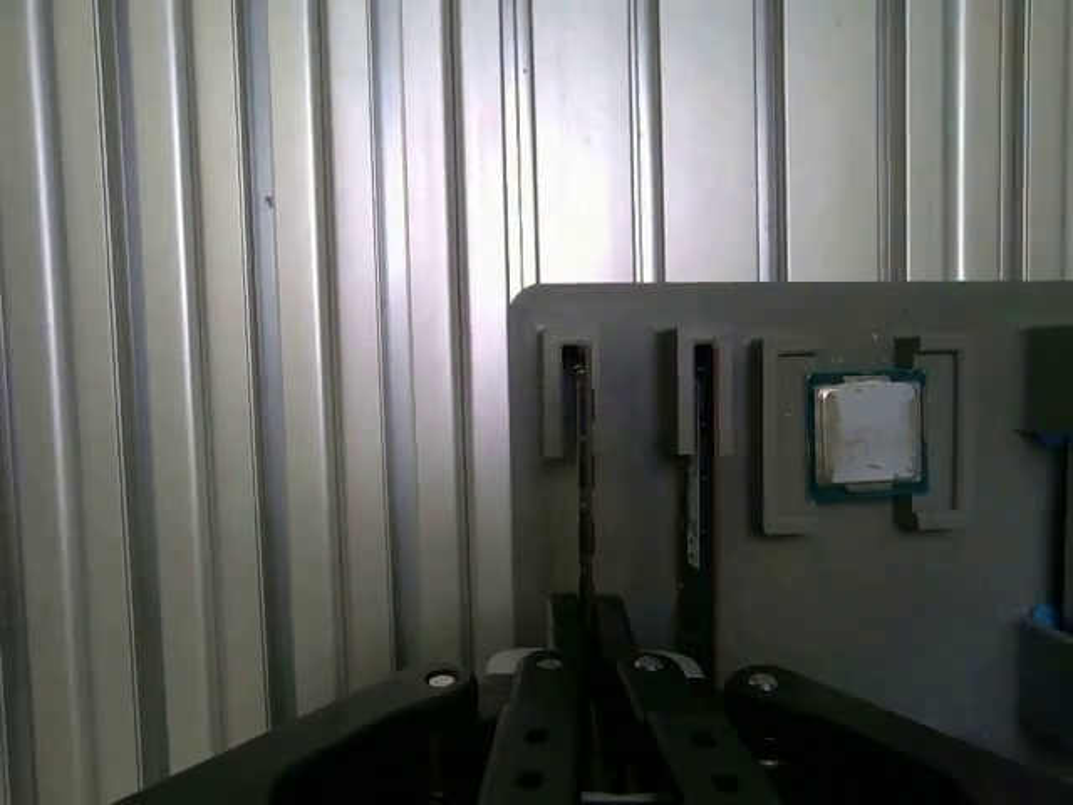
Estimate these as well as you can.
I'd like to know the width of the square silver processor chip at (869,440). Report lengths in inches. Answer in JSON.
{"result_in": 1.2}

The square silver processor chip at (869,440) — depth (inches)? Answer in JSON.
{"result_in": 7.5}

